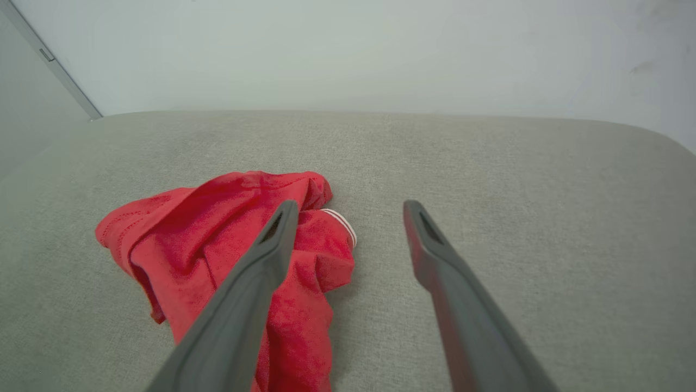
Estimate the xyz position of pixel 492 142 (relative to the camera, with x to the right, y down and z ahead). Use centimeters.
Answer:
(19.1, -6.5, 34.2)

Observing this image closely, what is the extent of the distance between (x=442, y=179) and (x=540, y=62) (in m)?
0.379

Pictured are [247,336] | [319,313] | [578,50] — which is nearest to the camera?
[247,336]

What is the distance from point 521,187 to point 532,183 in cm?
1.6

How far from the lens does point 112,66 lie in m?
0.691

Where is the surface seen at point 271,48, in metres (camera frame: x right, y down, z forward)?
(-0.161, -0.309, 0.566)

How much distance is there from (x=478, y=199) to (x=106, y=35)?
90.3 cm

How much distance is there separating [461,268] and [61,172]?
597mm

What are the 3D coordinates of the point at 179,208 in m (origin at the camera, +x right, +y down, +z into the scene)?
(-0.111, 0.011, 0.175)

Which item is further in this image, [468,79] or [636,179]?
[468,79]

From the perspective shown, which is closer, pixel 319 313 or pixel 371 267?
pixel 319 313

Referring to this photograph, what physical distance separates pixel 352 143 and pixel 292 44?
32.9 cm

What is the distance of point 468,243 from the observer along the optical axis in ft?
0.781

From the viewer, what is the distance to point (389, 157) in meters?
0.334

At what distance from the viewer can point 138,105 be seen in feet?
2.533

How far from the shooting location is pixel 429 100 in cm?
57.0

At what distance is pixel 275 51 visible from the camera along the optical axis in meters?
0.570

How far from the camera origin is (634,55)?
428mm

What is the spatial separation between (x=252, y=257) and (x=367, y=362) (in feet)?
0.509

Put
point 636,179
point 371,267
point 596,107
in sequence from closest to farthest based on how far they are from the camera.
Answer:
point 371,267 → point 636,179 → point 596,107

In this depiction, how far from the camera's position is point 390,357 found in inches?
7.39

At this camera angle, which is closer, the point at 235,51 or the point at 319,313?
the point at 319,313

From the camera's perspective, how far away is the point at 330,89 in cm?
60.1
